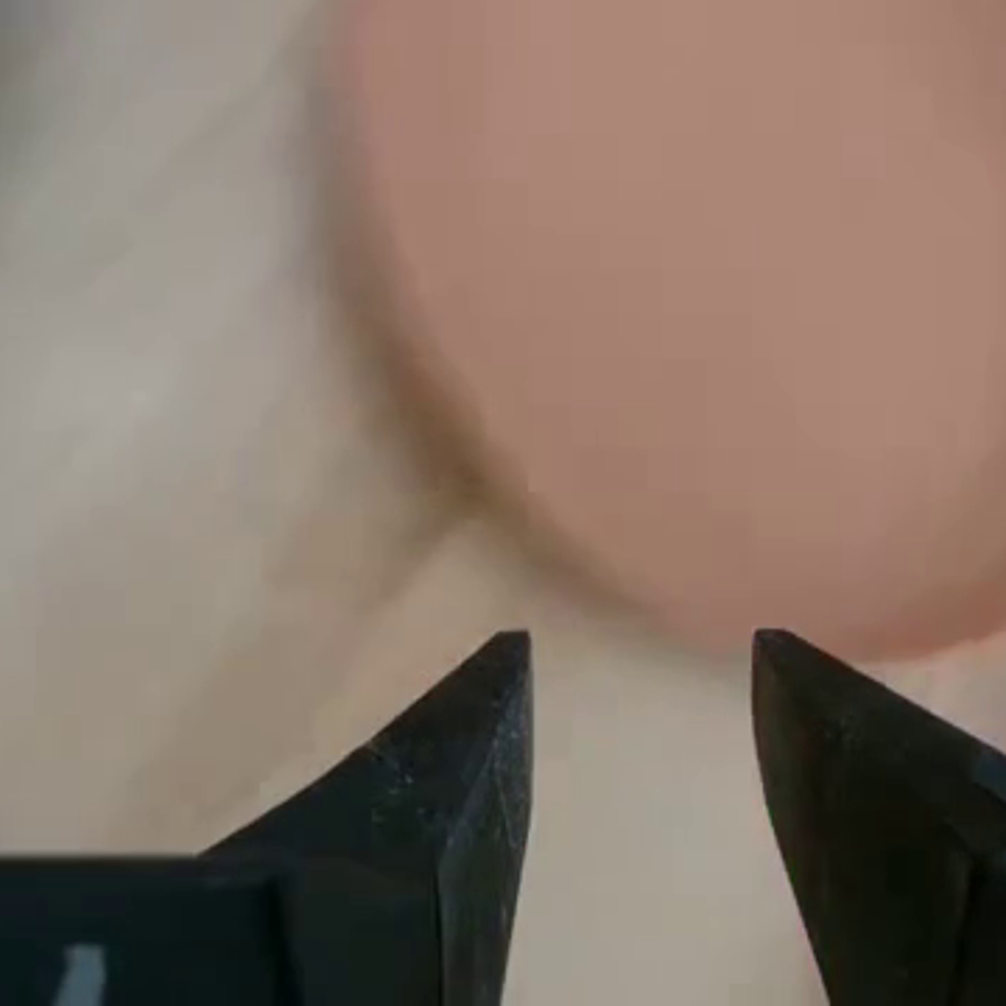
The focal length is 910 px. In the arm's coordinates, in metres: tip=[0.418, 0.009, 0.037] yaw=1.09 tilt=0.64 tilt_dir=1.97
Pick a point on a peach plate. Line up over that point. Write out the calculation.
Peach plate: at (755, 294)
Spot straight below the gripper: (523, 650)
Error right in the picture ≈ 0.043 m
Error up in the picture ≈ 0.064 m
Picture right, in the arm's axes = (cos(yaw), sin(yaw)) = (cos(1.09), sin(1.09)) = (0.462, 0.887)
Picture up, in the arm's axes = (-sin(yaw), cos(yaw)) = (-0.887, 0.462)
Move = error right × picture right + error up × picture up = 0.043 × (0.462, 0.887) + 0.064 × (-0.887, 0.462) = (-0.037, 0.068) m
Goal = tip + move = (0.418, 0.009) + (-0.037, 0.068) = (0.381, 0.077) m
Length of the move = √((-0.037)² + 0.068²) = 0.077 m
Lined up before moving (within 0.02 m)? 0.077 ≥ 0.02, so no
